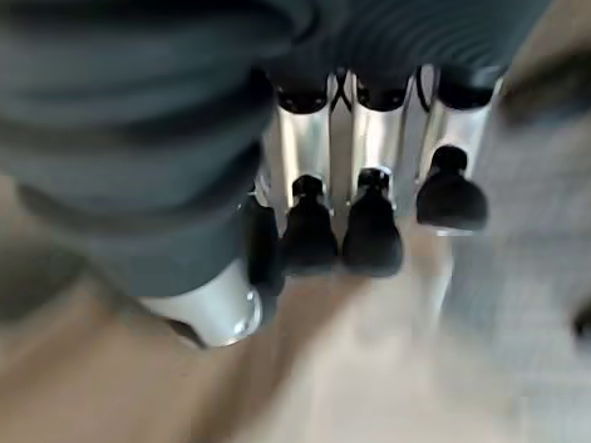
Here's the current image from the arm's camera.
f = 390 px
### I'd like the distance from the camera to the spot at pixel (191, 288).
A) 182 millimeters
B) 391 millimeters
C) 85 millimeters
C) 85 millimeters

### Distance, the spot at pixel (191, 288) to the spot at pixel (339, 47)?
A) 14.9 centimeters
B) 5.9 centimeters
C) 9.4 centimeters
B) 5.9 centimeters

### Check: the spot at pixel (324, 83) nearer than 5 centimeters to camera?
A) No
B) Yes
A) No

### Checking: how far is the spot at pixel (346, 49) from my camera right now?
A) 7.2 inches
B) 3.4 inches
B) 3.4 inches

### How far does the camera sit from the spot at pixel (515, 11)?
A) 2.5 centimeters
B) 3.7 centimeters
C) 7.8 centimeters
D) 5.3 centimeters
C) 7.8 centimeters

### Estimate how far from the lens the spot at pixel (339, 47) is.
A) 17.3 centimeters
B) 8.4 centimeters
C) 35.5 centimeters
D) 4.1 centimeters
B) 8.4 centimeters

